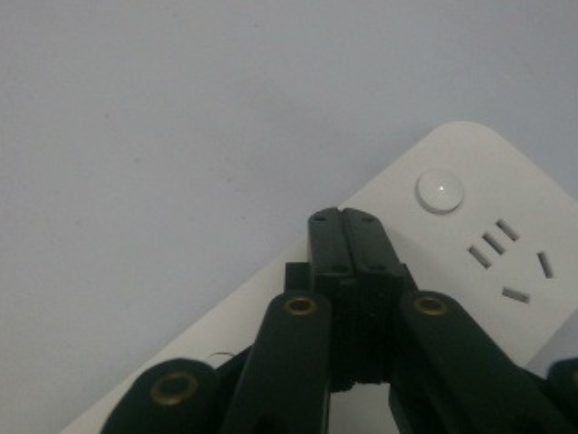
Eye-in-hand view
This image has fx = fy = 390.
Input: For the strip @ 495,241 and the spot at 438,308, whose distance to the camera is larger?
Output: The strip @ 495,241
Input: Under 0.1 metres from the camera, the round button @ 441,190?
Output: No
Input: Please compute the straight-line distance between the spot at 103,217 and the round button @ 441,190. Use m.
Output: 0.121 metres
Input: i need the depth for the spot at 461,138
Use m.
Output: 0.127 metres
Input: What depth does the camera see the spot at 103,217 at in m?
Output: 0.150 metres
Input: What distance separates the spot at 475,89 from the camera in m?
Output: 0.171 metres
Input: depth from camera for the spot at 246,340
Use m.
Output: 0.105 metres
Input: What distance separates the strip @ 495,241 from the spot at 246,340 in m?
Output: 0.078 metres
